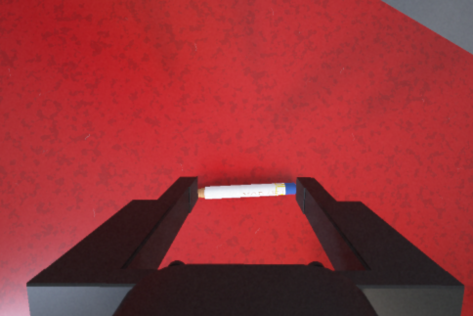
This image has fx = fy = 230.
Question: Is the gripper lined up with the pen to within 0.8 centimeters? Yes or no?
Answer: No

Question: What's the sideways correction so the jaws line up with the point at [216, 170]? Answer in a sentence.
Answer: It's 2.9 centimeters left.

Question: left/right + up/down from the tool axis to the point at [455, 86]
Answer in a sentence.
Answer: Move 22.3 centimeters right and 7.7 centimeters up.

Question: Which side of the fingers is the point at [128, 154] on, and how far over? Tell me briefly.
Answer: Something like 11.1 centimeters left.

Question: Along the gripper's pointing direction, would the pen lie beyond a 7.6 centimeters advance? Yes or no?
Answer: No

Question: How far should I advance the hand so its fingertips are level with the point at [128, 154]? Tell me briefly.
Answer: 5.8 centimeters forward.

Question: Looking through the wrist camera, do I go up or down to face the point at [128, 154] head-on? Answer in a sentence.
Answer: Head up to aim at the point at [128, 154].

